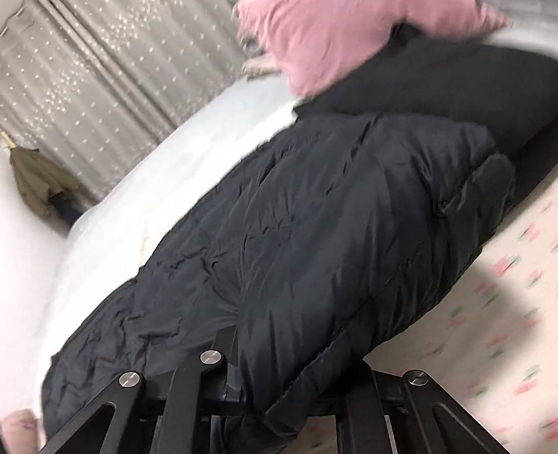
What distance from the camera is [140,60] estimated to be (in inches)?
76.46

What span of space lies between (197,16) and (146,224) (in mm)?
2412

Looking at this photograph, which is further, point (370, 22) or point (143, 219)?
point (143, 219)

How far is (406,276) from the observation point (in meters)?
0.074

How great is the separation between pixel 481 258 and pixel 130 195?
1.240 m

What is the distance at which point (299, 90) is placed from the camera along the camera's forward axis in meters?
0.652

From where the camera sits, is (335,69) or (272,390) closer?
(272,390)

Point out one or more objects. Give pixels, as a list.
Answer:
- cherry-print sheet [542,322]
- dark folded garment [447,82]

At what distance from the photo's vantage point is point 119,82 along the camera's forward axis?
1.941m

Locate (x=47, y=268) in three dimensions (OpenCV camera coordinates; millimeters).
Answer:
(-2074, 357, 1724)

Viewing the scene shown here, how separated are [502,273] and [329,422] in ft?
0.652

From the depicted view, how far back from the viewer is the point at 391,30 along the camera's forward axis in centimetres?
47.3

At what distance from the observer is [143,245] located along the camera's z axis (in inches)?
24.83

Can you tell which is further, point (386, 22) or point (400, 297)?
point (386, 22)

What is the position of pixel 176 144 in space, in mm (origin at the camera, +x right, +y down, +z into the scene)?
(-499, -408, 1206)

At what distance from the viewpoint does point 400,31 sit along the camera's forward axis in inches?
17.89

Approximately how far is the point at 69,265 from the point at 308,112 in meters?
1.328

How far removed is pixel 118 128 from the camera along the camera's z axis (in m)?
2.183
